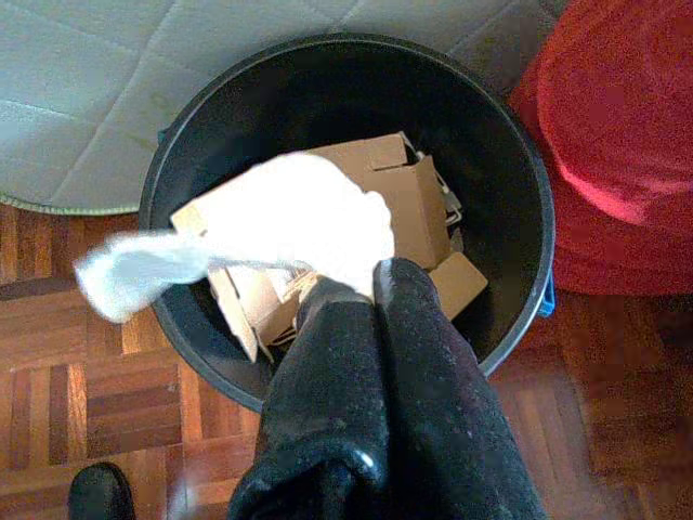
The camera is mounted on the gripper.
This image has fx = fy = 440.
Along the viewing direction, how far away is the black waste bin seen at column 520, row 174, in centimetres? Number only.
34.5
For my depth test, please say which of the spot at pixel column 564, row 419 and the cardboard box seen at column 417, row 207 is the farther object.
spot at pixel column 564, row 419
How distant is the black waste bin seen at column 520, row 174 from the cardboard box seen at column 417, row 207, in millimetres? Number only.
105
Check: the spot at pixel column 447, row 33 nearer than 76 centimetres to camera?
yes
